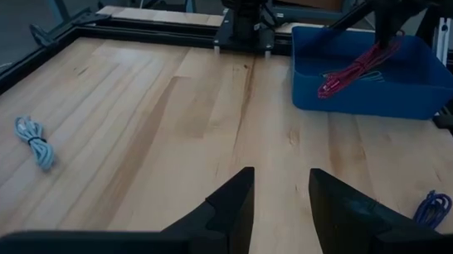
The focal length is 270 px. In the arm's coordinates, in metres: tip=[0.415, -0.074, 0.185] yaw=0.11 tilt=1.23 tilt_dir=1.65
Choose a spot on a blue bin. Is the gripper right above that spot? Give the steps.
Blue bin: pixel (387, 98)
Spot straight below the gripper: below the picture
Error right in the picture ≈ 0.195 m
Error up in the picture ≈ 0.285 m
Picture right, in the arm's axes = (cos(yaw), sin(yaw)) = (cos(0.11), sin(0.11)) = (0.994, 0.110)
Picture up, in the arm's axes = (-sin(yaw), cos(yaw)) = (-0.110, 0.994)
Move = error right * picture right + error up * picture up = 0.195 * (0.994, 0.110) + 0.285 * (-0.110, 0.994) = (0.162, 0.305) m
New position = tip + move = (0.415, -0.074) + (0.162, 0.305) = (0.577, 0.231) m
Length of the move = sqrt(0.162^2 + 0.305^2) = 0.345 m
Lined up (within 0.02 m)? 0.345 >= 0.02, so no
